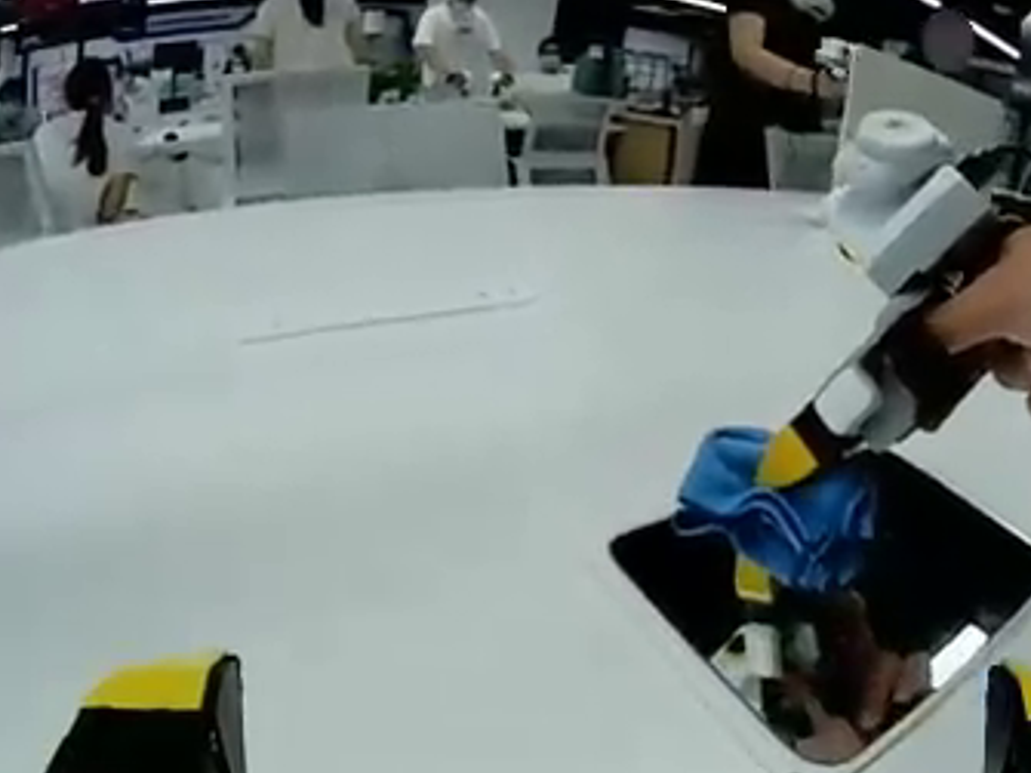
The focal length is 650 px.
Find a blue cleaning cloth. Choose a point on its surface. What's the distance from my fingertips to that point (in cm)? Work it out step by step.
Where the fingertips would meet: pixel (590, 670), depth ≈ 12.4 cm
Blue cleaning cloth: pixel (807, 534), depth ≈ 30.4 cm
Forward = object depth − fingertip depth = 30.4 − 12.4 = 18.0 cm
Right of the fingertips ≈ 10.2 cm
Down from the fingertips ≈ 0.6 cm
Straight-line distance = √(forward² + right² + down²) = √(18.0² + 10.2² + 0.6²) = 20.7 cm
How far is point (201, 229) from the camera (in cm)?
94.4
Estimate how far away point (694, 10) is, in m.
4.93
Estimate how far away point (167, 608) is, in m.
0.25
